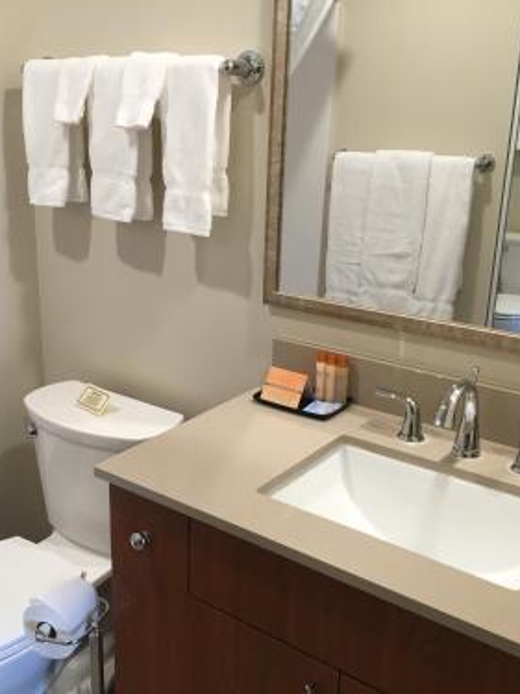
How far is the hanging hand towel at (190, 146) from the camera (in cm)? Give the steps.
Edges: (194, 55), (194, 235)
Real size: about 38.7 cm
Size in the image = 235 - 55 = 180 px
Focal length: about 740 px
Depth = focal length * real size / size in the image = 740 * 38.7 / 180 = 159.1 cm
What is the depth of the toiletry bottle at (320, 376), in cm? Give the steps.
Edges: (321, 351), (319, 399)
Real size: about 10.4 cm
Size in the image = sqrt((321 - 319)^2 + (399 - 351)^2) = 48 px
Depth = focal length * real size / size in the image = 740 * 10.4 / 48 = 160.3 cm
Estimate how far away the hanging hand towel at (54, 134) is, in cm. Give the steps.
Edges: (54, 59), (54, 208)
Real size: about 36.8 cm
Size in the image = 208 - 59 = 149 px
Depth = focal length * real size / size in the image = 740 * 36.8 / 149 = 182.8 cm
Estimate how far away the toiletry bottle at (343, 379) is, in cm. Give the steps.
Edges: (343, 355), (341, 403)
Real size: about 10.1 cm
Size in the image = sqrt((343 - 341)^2 + (403 - 355)^2) = 48 px
Depth = focal length * real size / size in the image = 740 * 10.1 / 48 = 155.7 cm
